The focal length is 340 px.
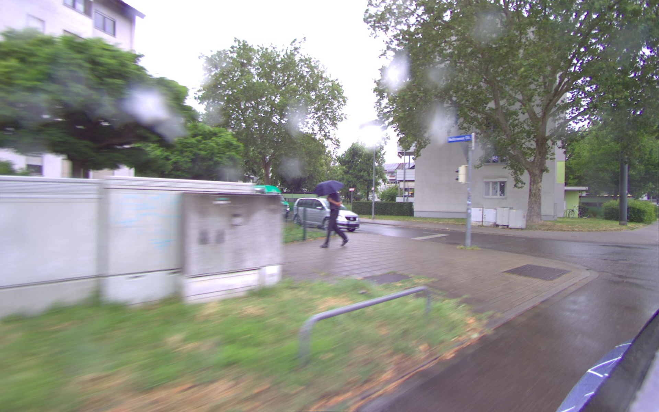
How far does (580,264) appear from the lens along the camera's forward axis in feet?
28.3

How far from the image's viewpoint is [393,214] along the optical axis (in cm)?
3113

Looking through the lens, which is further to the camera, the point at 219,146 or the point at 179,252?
the point at 219,146

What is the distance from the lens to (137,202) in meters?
4.46

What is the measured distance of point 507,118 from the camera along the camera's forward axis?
73.4 feet

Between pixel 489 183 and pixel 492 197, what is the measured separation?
3.82 ft

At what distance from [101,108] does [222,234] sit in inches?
188

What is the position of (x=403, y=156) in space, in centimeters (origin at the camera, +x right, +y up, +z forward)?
(820, 457, 3570)

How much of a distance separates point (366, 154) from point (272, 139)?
1051 inches

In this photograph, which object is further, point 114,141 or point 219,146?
point 219,146

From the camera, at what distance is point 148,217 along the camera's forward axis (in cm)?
452

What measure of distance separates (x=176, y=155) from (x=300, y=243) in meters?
9.38

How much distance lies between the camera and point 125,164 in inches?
336

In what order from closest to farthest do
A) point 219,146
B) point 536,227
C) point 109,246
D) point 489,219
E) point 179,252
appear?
1. point 109,246
2. point 179,252
3. point 219,146
4. point 536,227
5. point 489,219

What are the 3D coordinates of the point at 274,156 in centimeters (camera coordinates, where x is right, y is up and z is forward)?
(-633, 548, 4293)

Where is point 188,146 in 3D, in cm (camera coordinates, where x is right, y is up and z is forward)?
(-660, 257, 1648)

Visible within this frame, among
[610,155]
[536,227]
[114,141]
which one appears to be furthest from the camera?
[610,155]

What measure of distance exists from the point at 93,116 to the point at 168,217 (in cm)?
546

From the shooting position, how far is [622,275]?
7279 millimetres

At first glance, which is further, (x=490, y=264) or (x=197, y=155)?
(x=197, y=155)

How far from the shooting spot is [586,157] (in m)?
35.3

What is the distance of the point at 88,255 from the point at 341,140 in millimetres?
42368

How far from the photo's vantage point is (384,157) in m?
69.3
